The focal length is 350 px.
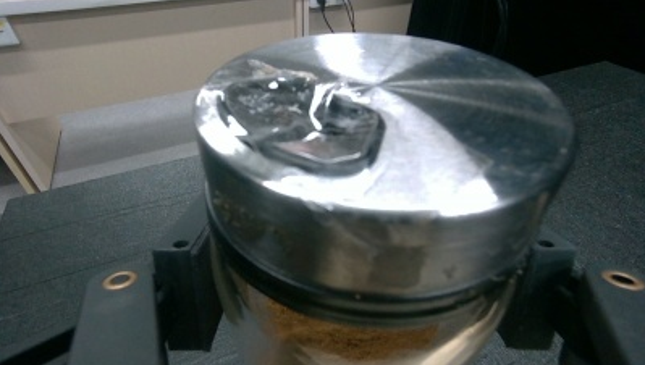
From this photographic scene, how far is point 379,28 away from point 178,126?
4.144 ft

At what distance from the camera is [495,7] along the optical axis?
1066 mm

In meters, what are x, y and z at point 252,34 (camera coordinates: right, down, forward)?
(-0.338, -0.718, 1.690)

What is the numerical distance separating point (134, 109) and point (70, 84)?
0.59 metres

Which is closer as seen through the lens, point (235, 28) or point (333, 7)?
point (235, 28)

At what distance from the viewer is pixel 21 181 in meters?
1.57

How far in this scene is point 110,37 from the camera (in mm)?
1470

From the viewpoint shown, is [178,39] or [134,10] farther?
[178,39]

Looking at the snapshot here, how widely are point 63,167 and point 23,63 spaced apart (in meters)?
0.50

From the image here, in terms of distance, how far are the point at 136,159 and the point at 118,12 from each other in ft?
2.21

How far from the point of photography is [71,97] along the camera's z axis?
1.53 meters

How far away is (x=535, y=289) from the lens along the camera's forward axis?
7.6cm

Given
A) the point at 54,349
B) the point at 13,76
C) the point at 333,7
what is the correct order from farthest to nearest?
1. the point at 333,7
2. the point at 13,76
3. the point at 54,349

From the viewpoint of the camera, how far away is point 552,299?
7.6 centimetres

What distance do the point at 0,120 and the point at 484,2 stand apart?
1921 millimetres

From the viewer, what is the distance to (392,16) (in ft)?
6.46

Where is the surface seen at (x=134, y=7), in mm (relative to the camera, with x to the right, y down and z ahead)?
(-788, -738, 1446)

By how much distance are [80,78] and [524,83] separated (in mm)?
1863

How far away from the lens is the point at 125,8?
143.5 cm

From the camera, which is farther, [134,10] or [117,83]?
[117,83]

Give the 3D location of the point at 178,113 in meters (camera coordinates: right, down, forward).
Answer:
(-0.858, -0.410, 2.069)

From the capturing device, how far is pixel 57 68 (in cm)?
145.7

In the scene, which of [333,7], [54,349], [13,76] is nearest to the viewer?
[54,349]
